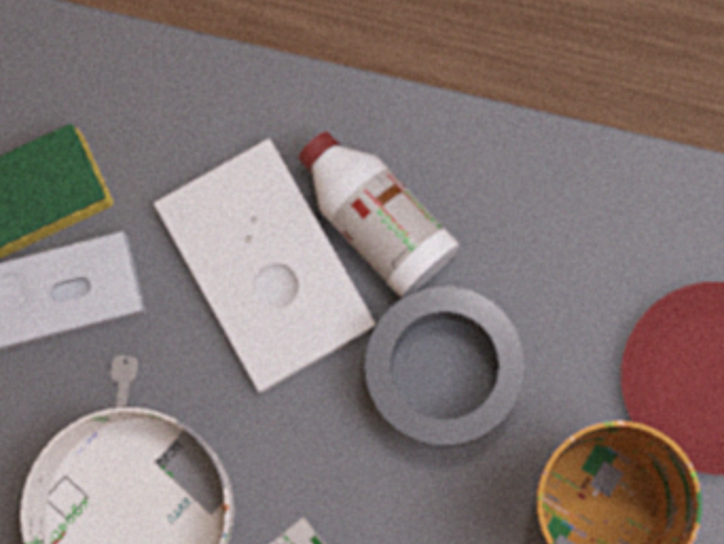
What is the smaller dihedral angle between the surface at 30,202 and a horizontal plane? around 0°
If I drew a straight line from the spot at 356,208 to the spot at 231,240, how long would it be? around 10.2 centimetres
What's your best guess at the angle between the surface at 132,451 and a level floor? around 0°
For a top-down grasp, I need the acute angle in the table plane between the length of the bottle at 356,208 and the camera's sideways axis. around 48°
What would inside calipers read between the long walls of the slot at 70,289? around 1.5 centimetres
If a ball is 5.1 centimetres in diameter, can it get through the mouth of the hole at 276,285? no
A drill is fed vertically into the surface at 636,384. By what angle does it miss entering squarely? around 23°
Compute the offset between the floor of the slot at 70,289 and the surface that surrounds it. around 0.9 centimetres
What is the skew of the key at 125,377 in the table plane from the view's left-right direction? around 84°
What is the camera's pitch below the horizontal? around 80°
